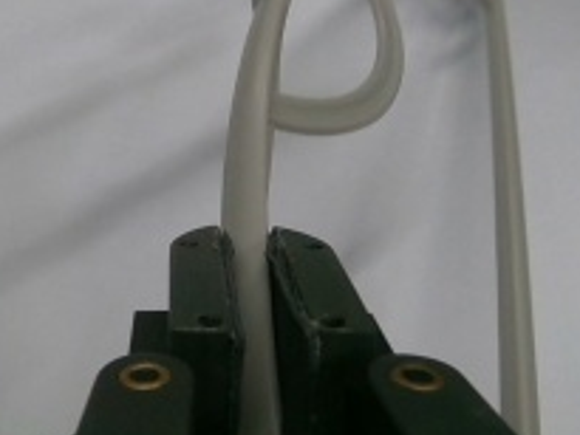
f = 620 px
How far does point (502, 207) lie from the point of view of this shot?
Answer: 0.256 m
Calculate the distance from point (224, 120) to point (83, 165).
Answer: 0.061 m
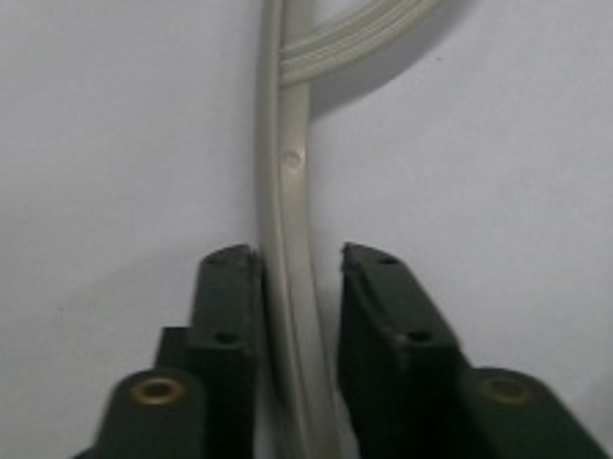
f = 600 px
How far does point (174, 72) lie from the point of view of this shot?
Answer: 0.125 m
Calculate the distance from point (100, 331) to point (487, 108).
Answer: 0.089 m
